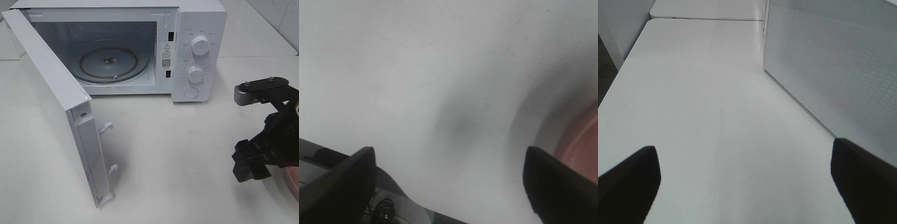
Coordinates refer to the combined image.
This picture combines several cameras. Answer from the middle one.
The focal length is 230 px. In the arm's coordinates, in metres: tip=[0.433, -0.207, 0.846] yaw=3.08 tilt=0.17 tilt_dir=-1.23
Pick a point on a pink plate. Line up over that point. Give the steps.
Pink plate: pixel (581, 140)
Spot straight below the gripper: (453, 117)
Error right in the picture: about 0.110 m
Error up in the picture: about -0.016 m
Picture right, in the arm's axes = (cos(yaw), sin(yaw)) = (cos(3.08), sin(3.08)) = (-0.998, 0.062)
Picture up, in the arm's axes = (-sin(yaw), cos(yaw)) = (-0.062, -0.998)
Move = error right * picture right + error up * picture up = 0.110 * (-0.998, 0.062) + (-0.016) * (-0.062, -0.998) = (-0.109, 0.023) m
New position = tip + move = (0.433, -0.207) + (-0.109, 0.023) = (0.324, -0.184) m
Length of the move = sqrt((-0.109)^2 + 0.023^2) = 0.111 m
Already lined up (within 0.02 m)? 0.111 >= 0.02, so no
